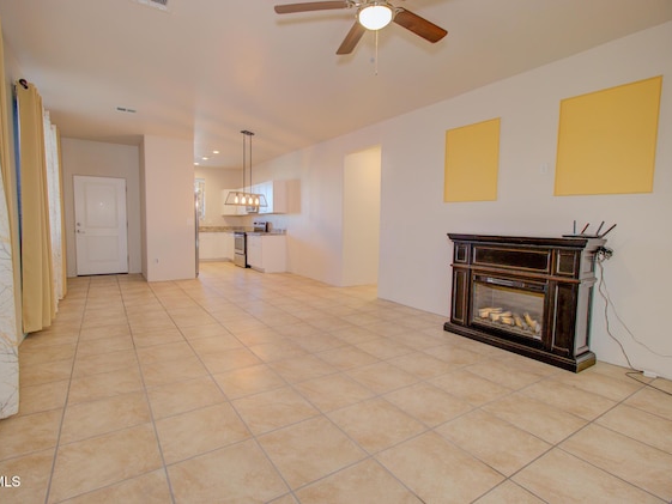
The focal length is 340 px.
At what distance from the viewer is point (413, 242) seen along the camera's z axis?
4963 mm

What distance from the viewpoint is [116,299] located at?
5.06 metres

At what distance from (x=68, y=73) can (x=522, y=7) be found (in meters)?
4.51

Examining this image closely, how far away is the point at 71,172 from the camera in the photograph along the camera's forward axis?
661 centimetres

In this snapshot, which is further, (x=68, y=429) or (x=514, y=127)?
(x=514, y=127)

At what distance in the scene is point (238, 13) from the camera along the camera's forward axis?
2.63m

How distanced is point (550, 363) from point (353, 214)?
398 centimetres

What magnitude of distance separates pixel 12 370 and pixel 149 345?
1298 millimetres

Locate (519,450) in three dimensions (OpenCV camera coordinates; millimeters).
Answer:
(1015, 1108, 1957)

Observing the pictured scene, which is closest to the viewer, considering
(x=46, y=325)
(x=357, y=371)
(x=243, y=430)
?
(x=243, y=430)

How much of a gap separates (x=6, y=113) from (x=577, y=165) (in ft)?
16.7

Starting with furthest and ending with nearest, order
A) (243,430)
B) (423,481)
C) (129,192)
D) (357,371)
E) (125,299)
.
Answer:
(129,192) → (125,299) → (357,371) → (243,430) → (423,481)

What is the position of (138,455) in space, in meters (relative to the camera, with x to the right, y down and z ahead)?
(-1.05, 1.08, 1.77)

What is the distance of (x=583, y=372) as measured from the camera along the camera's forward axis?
299 centimetres

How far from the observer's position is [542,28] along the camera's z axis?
284cm

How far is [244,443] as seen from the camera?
190cm

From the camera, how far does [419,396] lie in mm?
2488

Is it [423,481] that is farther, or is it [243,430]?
[243,430]

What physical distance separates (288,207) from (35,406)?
5.98m

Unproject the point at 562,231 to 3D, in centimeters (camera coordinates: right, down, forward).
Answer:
(218, -20, 342)

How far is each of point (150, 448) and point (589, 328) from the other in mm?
3670

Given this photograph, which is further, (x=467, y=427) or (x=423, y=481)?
(x=467, y=427)

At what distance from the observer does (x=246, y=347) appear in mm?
3308
